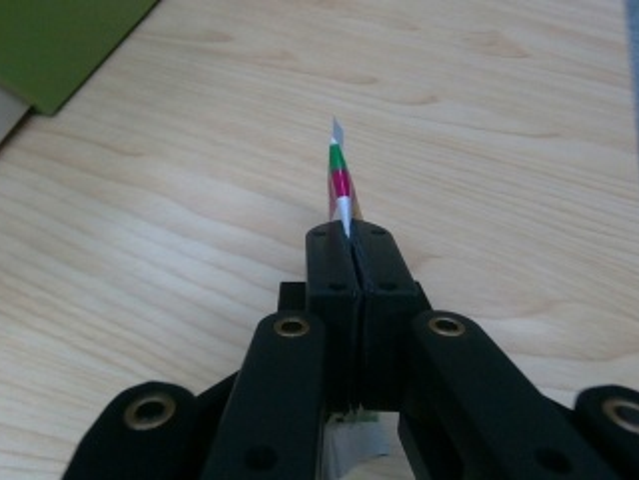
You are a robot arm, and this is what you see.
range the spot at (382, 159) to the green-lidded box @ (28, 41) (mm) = 157
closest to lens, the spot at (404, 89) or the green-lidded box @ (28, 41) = green-lidded box @ (28, 41)
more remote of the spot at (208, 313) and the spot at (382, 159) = spot at (382, 159)
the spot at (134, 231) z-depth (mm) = 171
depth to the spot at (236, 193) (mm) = 186
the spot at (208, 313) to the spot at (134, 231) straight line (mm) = 47
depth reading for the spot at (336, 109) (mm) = 220
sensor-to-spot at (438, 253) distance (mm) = 183
